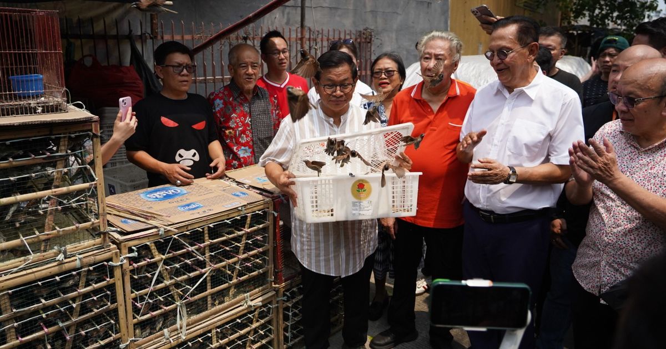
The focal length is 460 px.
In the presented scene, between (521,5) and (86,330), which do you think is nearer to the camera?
(86,330)

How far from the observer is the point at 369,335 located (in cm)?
379

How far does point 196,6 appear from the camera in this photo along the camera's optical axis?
6.05 meters

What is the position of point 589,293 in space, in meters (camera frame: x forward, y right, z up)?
(2.48, 1.38, -0.64)

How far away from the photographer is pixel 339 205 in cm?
259

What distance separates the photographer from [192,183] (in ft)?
10.6

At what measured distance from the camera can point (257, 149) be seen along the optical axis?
396cm

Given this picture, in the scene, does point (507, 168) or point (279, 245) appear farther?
point (279, 245)

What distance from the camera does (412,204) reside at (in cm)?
267

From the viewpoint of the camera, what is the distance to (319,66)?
281 centimetres

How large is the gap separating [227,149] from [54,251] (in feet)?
6.26

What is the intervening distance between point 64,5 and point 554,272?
16.7ft

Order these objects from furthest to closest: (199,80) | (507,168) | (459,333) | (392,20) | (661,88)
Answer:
1. (392,20)
2. (199,80)
3. (459,333)
4. (507,168)
5. (661,88)

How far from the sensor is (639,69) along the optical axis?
2188 mm

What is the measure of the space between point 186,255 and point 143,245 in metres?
0.28

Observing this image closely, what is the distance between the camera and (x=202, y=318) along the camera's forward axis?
2.83 metres

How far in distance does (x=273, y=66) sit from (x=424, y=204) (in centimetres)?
204

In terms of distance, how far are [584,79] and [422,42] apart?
12.7ft

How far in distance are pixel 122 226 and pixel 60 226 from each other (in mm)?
292

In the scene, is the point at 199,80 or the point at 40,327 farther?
the point at 199,80

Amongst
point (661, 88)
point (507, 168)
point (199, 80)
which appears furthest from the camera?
point (199, 80)

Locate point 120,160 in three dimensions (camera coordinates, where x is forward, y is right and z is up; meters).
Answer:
(4.95, -2.28, 0.15)

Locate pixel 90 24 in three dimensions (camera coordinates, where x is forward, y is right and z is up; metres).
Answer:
(5.00, -2.63, 1.63)
